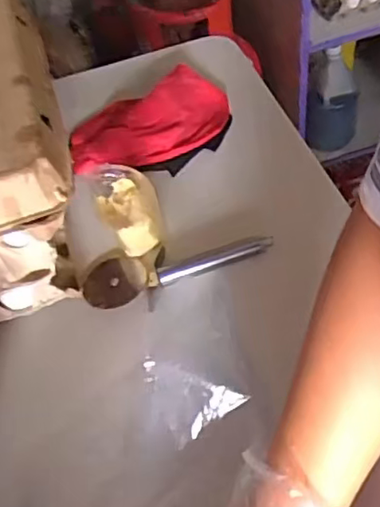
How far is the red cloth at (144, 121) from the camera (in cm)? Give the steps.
Endpoints: (75, 173), (223, 90)
Actual size ≈ 18.9 cm
Apparent size = √((223 − 75)² + (173 − 90)²) = 170 px
Focal length ≈ 600 px
Distance from the camera = focal length × actual size / apparent size = 600 × 18.9 / 170 = 66.7 cm
